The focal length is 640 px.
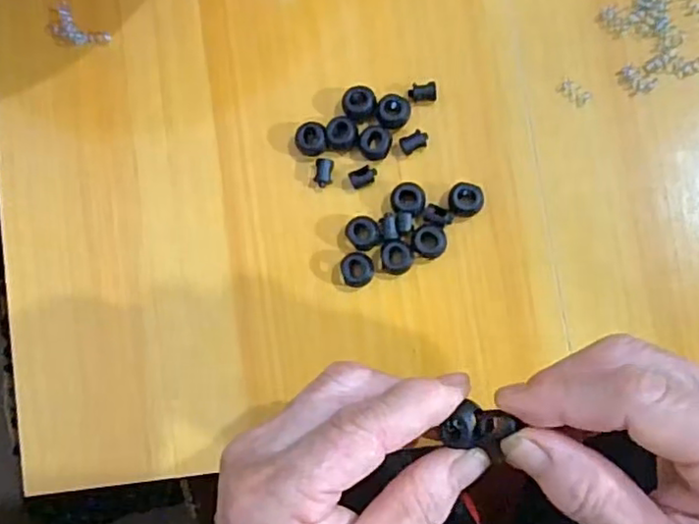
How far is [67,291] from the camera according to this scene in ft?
1.168

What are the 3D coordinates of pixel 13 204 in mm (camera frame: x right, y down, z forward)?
(-189, -32, 367)

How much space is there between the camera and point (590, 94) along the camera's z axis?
1.080ft

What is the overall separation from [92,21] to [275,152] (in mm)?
133

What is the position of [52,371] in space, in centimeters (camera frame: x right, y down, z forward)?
(-16.2, 6.0, 35.2)

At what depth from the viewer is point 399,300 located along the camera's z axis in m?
0.331

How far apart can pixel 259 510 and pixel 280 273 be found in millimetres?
166

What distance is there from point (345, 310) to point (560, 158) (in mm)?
136

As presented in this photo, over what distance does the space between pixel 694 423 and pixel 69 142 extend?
337 mm

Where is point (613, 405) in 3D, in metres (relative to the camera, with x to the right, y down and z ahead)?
(0.078, 0.043, 0.186)

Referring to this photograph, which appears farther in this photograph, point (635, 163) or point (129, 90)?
point (129, 90)

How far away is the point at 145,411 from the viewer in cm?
34.2

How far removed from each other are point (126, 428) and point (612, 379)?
10.05 inches

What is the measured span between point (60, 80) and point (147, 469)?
22.3cm

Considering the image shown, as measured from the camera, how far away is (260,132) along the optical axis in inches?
13.88

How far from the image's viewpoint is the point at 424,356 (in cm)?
32.7

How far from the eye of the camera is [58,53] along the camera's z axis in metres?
0.374

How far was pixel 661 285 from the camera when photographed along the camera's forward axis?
0.316 meters

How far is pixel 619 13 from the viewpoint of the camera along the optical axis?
0.334m

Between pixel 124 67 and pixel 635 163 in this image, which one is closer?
pixel 635 163
